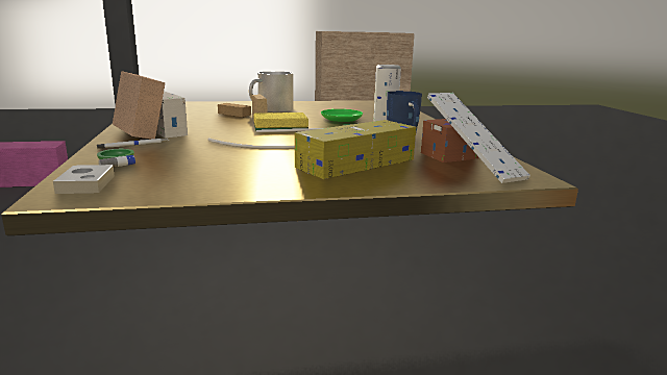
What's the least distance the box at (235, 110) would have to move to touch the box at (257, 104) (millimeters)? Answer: 15 mm
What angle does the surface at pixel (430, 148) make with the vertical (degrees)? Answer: 0 deg
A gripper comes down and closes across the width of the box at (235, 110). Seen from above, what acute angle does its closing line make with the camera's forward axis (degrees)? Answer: 30 deg
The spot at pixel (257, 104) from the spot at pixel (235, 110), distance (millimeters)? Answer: 99 mm
